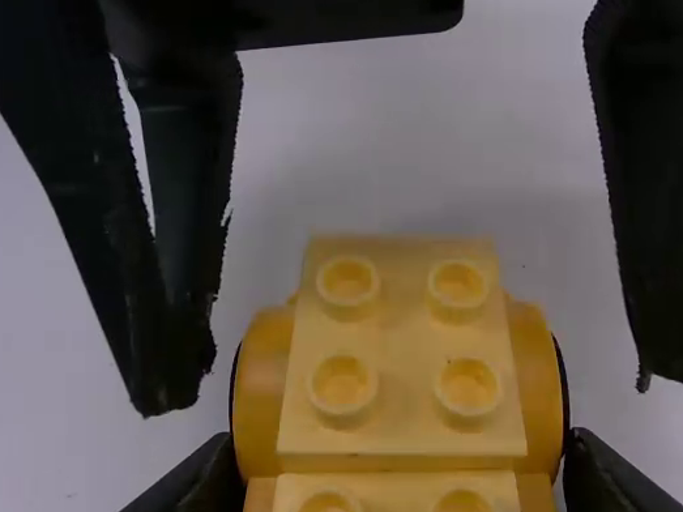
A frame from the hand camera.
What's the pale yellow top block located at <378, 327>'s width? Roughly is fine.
33 millimeters.
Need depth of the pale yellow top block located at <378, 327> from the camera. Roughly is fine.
78 millimeters.
